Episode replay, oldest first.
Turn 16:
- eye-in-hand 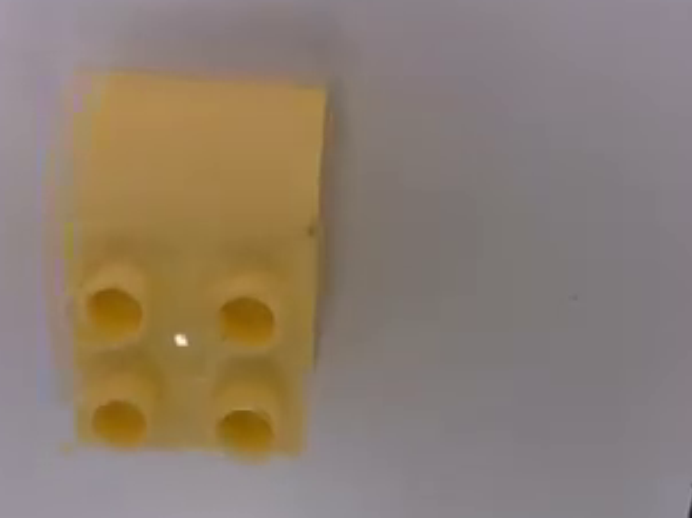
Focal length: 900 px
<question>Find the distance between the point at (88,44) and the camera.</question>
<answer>The camera is 11.7cm from the point at (88,44).</answer>
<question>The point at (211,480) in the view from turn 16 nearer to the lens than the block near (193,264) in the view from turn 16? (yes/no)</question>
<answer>No</answer>
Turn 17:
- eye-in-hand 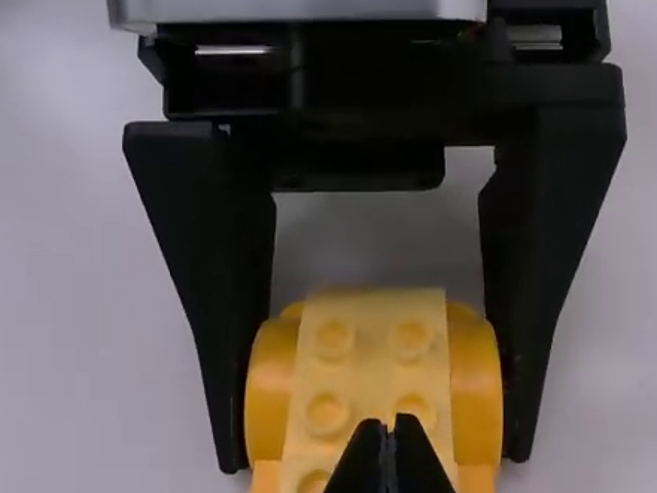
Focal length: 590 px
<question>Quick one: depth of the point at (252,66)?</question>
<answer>It's roughly 12.2cm from the lens.</answer>
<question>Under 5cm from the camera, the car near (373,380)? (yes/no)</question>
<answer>No</answer>
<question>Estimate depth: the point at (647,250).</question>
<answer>Roughly 17.3cm from the viewpoint.</answer>
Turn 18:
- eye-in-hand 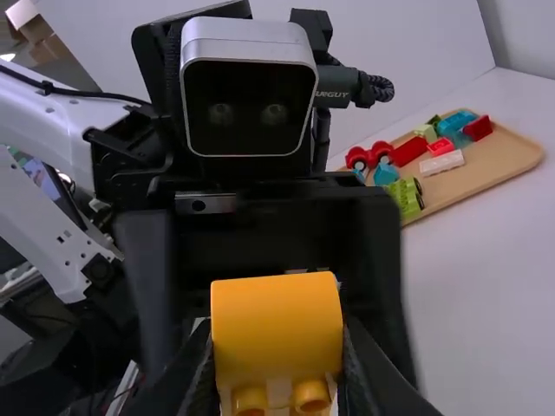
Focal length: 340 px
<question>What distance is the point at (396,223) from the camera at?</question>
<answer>The depth is 13.8cm.</answer>
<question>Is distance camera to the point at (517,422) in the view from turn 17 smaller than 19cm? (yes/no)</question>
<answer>Yes</answer>
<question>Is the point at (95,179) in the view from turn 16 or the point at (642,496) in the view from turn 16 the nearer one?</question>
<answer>Looks like the point at (95,179) in the view from turn 16.</answer>
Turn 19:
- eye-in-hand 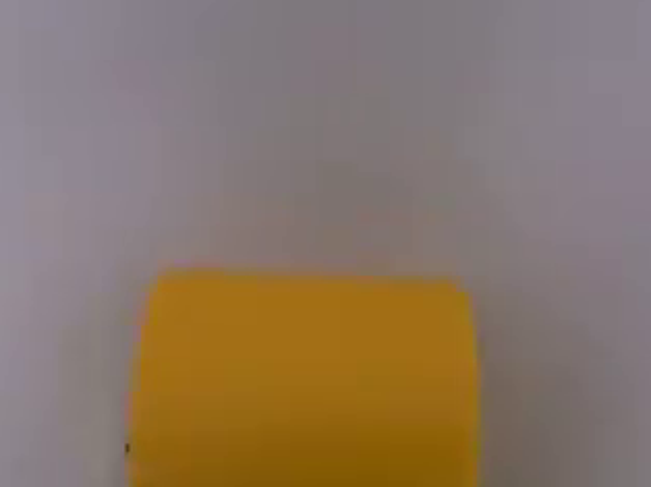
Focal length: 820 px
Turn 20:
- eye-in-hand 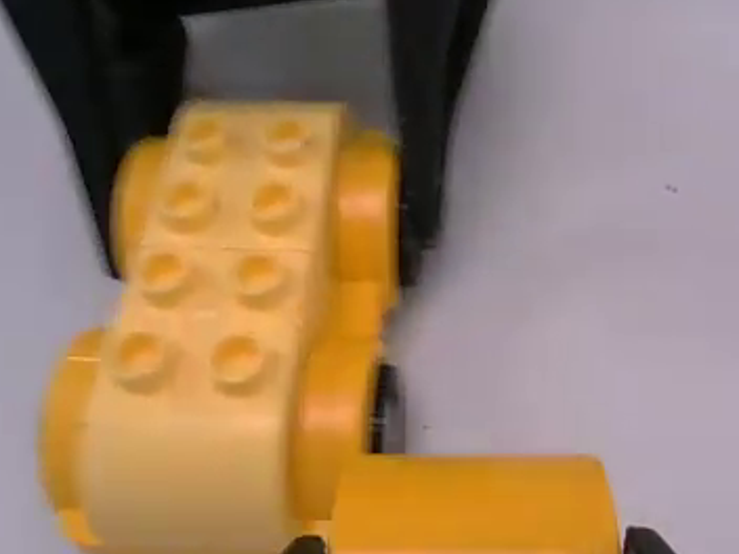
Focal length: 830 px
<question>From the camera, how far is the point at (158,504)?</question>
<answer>About 13.8cm from the camera.</answer>
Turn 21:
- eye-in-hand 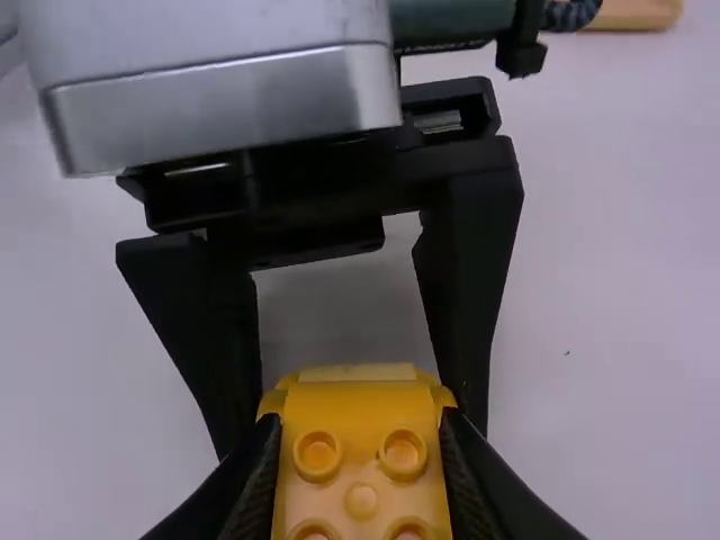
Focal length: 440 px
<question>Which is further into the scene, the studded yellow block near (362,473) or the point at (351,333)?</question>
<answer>The more distant is the point at (351,333).</answer>
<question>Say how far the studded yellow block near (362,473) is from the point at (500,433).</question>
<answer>Approximately 7.0cm.</answer>
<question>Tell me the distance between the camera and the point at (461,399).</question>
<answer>It's roughly 12.0cm from the lens.</answer>
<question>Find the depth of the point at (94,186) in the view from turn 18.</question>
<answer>It's about 24.0cm away.</answer>
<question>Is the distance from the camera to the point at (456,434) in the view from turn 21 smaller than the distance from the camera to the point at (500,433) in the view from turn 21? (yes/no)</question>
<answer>Yes</answer>
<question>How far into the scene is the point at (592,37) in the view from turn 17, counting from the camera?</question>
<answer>About 11.9cm.</answer>
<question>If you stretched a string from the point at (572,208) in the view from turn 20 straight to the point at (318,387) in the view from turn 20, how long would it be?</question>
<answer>8.5cm or so.</answer>
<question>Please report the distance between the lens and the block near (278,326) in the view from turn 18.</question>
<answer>It's roughly 7.9cm from the lens.</answer>
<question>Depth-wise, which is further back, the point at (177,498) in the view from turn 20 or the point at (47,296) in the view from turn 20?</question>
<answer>The point at (47,296) in the view from turn 20 is the farther one.</answer>
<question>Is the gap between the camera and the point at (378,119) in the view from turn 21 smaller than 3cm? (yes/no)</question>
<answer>No</answer>
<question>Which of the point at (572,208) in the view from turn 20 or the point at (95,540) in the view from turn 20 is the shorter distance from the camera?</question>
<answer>The point at (95,540) in the view from turn 20 sits closer.</answer>
